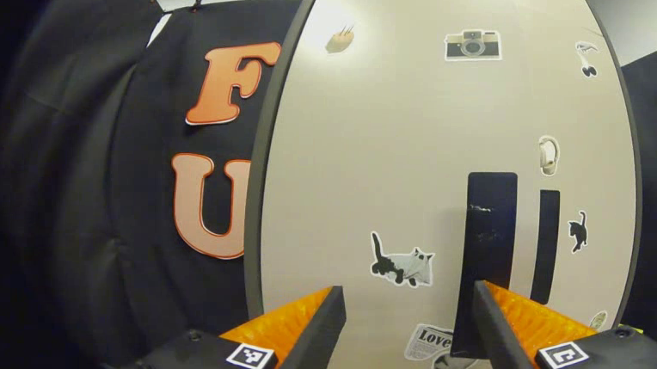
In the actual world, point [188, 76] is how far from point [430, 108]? ~83.6 cm
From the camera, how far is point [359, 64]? ~26.1 cm
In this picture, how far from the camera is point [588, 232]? ~20.5 cm
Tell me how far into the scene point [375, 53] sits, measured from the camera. ~25.8 cm
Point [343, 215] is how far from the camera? ~24.8 cm
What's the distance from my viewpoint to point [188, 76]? ~75.8 cm
